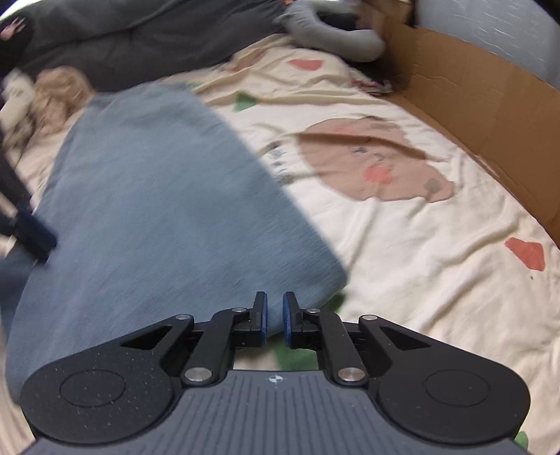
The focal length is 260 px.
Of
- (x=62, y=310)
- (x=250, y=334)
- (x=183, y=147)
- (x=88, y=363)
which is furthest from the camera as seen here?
(x=183, y=147)

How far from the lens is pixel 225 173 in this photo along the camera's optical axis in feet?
0.818

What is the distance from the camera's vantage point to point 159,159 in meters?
0.273

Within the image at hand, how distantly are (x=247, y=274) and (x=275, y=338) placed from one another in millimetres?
47

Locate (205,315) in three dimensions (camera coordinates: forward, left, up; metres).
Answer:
(0.156, 0.046, -0.048)

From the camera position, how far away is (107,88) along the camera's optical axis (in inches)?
21.76

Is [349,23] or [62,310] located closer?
[62,310]

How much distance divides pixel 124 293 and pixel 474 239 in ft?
1.050

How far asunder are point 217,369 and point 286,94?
19.07 inches

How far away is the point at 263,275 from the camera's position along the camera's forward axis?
0.577 feet

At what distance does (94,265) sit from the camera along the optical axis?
0.567ft

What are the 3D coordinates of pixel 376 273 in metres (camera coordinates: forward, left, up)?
(0.198, -0.078, -0.027)

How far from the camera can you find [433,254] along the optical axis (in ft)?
0.686

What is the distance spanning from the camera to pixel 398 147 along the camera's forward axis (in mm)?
325

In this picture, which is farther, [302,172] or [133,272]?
[302,172]

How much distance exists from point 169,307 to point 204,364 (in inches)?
4.29

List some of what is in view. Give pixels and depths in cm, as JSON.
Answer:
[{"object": "dark grey blanket", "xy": [123, 39], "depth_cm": 48.2}]

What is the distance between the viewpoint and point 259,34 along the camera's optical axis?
0.571 meters
